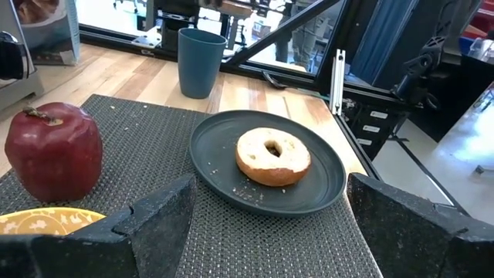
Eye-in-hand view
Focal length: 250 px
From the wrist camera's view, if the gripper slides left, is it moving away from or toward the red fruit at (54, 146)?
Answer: toward
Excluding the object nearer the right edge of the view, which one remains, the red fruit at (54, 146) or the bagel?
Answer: the red fruit
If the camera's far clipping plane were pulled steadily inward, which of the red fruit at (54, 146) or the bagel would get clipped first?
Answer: the bagel
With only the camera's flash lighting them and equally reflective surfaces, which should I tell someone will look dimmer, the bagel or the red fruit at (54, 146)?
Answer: the bagel
